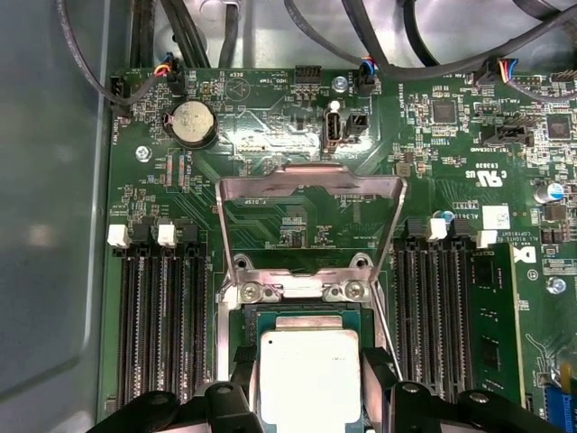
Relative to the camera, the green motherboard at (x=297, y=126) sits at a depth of 17 cm.
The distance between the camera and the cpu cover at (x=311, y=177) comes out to 11 cm.
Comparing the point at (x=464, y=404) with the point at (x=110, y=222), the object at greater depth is the point at (x=110, y=222).
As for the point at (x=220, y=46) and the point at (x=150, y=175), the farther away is the point at (x=220, y=46).
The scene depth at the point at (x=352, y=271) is 16 cm.
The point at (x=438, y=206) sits 17 cm from the camera.
